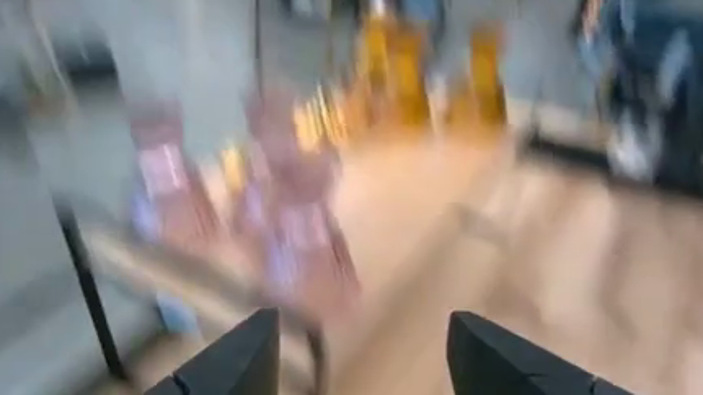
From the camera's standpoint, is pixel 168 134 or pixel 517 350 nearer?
pixel 517 350

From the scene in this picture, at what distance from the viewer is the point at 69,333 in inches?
59.04

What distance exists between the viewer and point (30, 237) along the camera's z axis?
1.85 meters

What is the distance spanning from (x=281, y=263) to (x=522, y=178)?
1.343ft

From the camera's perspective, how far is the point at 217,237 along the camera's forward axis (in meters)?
0.36

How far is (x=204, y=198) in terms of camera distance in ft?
1.18

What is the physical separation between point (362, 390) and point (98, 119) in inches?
100.41

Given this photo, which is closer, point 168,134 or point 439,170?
point 168,134

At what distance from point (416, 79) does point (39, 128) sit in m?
2.55

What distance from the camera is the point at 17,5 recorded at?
3.12m

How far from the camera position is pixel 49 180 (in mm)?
2144

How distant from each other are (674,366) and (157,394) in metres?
0.46

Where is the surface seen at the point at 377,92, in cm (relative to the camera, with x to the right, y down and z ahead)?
(2.4, -10.0, 52.2)

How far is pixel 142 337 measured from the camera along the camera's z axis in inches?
16.95

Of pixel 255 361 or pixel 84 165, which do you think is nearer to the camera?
pixel 255 361

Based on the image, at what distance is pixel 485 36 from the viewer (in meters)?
0.53

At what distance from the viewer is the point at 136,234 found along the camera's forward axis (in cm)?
33.8

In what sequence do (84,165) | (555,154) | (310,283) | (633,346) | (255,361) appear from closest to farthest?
(255,361) → (310,283) → (633,346) → (555,154) → (84,165)

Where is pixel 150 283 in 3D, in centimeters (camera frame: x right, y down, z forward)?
(-13.0, 5.5, 33.0)

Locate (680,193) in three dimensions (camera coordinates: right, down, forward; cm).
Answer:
(36.3, -0.3, 60.6)

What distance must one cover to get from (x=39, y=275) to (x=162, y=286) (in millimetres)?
1674

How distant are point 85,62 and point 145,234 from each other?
10.629 ft

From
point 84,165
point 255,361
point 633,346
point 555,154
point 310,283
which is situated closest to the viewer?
point 255,361
